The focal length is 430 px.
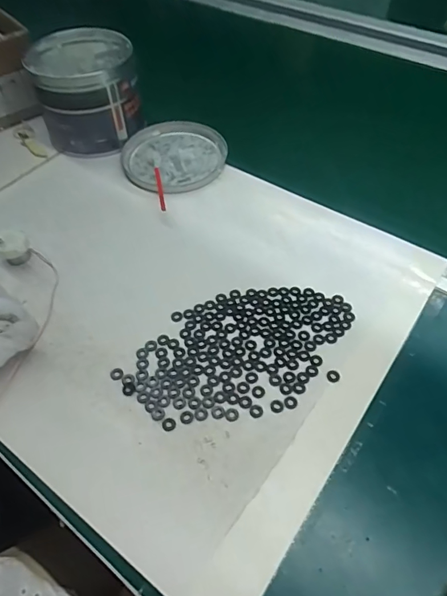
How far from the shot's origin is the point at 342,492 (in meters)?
0.306

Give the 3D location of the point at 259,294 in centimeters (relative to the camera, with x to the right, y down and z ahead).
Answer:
(3.4, -0.4, 41.2)

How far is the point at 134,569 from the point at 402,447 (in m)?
0.207

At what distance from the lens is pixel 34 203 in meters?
0.508

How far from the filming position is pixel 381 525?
0.964 ft

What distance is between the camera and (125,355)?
14.75 inches

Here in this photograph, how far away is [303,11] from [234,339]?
0.757 metres

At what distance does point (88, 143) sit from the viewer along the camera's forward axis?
52.9 centimetres

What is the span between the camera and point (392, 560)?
0.280 metres

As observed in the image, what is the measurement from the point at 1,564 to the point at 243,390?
11.46 inches

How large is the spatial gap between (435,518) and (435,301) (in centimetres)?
19.1

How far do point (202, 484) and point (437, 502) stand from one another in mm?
164

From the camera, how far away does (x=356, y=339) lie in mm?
382

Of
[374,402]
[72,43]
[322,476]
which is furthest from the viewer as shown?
[72,43]

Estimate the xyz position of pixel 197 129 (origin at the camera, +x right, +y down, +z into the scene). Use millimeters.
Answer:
(-34, -218, 558)

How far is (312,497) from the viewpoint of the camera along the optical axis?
0.304 m

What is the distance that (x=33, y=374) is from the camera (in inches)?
14.43

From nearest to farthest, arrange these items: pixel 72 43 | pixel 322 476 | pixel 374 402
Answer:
pixel 322 476 → pixel 374 402 → pixel 72 43

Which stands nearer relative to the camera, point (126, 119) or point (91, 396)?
point (91, 396)

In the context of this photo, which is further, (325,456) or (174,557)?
(325,456)

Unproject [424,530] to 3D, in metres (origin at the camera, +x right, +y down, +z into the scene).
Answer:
(0.135, 0.157, 0.290)

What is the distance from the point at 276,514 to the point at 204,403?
9.6 centimetres

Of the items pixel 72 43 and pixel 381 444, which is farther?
pixel 72 43
